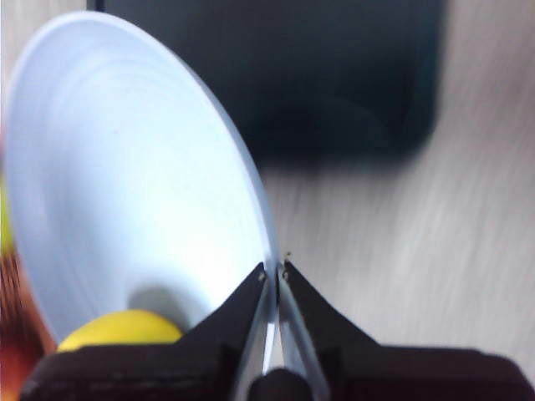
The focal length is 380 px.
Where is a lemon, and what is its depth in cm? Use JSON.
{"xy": [118, 330], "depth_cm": 18.3}
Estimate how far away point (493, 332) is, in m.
0.183
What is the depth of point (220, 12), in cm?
24.0
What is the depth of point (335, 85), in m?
0.206
